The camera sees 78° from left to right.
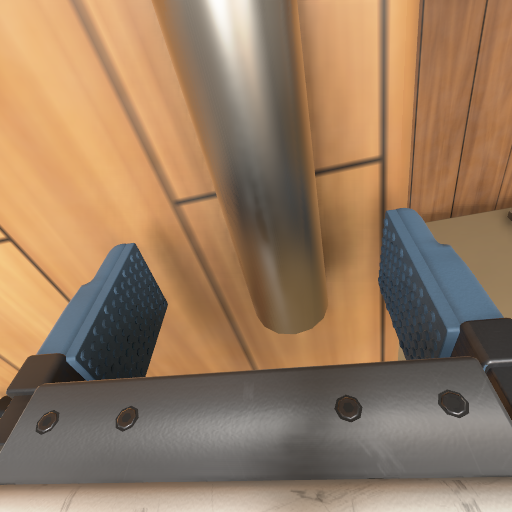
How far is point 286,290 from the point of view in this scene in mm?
125

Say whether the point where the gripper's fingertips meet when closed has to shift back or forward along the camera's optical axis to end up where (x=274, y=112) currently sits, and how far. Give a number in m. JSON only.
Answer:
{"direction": "back", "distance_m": 0.047}

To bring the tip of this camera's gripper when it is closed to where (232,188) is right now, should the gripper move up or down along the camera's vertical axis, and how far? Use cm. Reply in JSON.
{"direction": "up", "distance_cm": 2.4}

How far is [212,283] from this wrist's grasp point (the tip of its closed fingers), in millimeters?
53

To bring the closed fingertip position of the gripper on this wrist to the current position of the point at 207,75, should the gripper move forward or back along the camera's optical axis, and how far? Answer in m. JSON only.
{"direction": "back", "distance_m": 0.053}

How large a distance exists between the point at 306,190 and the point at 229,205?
1.02 inches

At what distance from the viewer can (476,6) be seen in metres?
0.690

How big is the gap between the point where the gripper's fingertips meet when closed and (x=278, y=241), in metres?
0.024

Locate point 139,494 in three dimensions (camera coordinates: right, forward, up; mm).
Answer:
(-19, 53, -40)

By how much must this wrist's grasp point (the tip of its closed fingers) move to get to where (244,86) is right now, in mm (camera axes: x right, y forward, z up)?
(-5, -53, 45)

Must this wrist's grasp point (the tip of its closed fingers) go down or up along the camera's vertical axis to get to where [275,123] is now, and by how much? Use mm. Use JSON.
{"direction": "up", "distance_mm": 39}

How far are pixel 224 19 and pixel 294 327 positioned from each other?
0.369 ft

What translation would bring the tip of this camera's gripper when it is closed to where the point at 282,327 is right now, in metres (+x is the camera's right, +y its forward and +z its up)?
(0.010, 0.011, -0.029)

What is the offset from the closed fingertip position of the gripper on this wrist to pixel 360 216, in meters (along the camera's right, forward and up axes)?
(0.045, 0.013, 0.021)

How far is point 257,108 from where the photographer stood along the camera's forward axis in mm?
82

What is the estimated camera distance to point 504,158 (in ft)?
2.977

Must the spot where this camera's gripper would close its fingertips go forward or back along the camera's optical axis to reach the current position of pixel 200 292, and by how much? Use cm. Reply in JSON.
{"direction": "forward", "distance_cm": 5.0}

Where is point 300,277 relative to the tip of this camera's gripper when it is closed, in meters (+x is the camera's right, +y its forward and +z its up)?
(0.015, -0.008, -0.005)

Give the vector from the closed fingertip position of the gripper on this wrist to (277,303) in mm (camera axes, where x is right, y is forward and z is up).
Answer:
(7, 0, -17)
